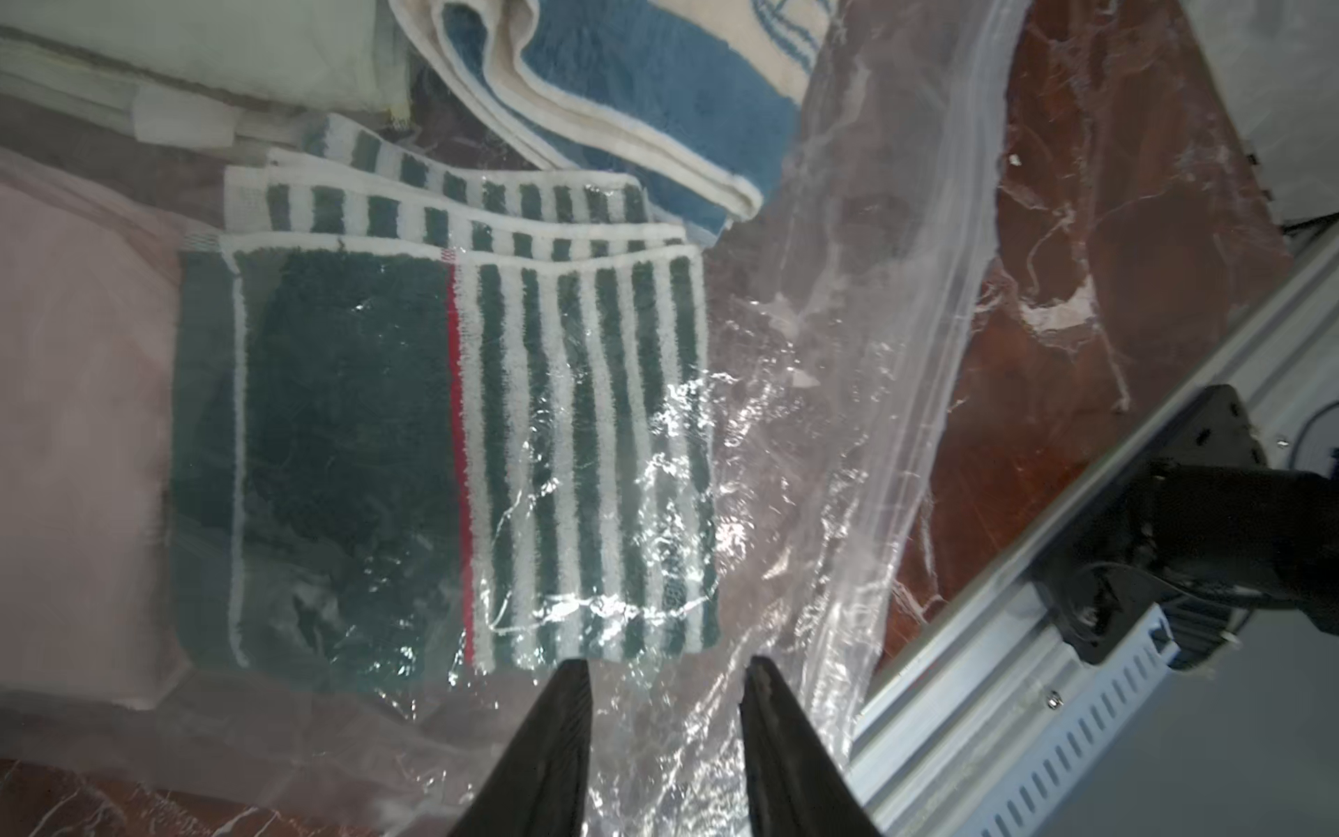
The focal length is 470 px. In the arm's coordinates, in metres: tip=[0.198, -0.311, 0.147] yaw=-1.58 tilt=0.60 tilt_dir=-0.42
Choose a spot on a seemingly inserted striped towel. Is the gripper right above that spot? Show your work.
Seemingly inserted striped towel: pixel (579, 450)
Spot straight below the gripper: (611, 579)
Error right in the picture: about -0.012 m
Error up in the picture: about 0.045 m
Picture right, in the arm's axes = (cos(yaw), sin(yaw)) = (cos(-1.58), sin(-1.58)) = (-0.009, -1.000)
Picture up, in the arm's axes = (-sin(yaw), cos(yaw)) = (1.000, -0.009)
Move = error right * picture right + error up * picture up = -0.012 * (-0.009, -1.000) + 0.045 * (1.000, -0.009) = (0.045, 0.012) m
Target = tip + move = (0.198, -0.311) + (0.045, 0.012) = (0.243, -0.299) m
Length of the move = sqrt(0.045^2 + 0.012^2) = 0.047 m
Lined up (within 0.02 m)? 0.047 >= 0.02, so no
